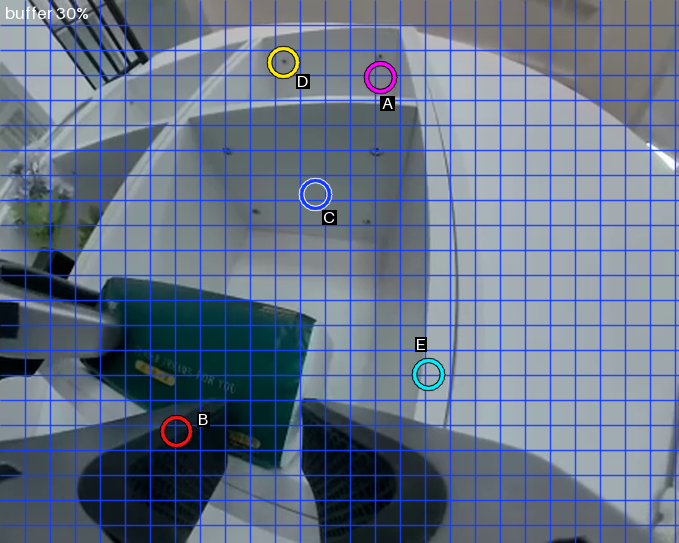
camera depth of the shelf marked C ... 34 centimetres
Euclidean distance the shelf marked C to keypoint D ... 34 centimetres
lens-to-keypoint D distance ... 41 centimetres
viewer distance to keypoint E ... 11 centimetres
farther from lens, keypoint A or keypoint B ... keypoint A
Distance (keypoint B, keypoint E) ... 11 centimetres
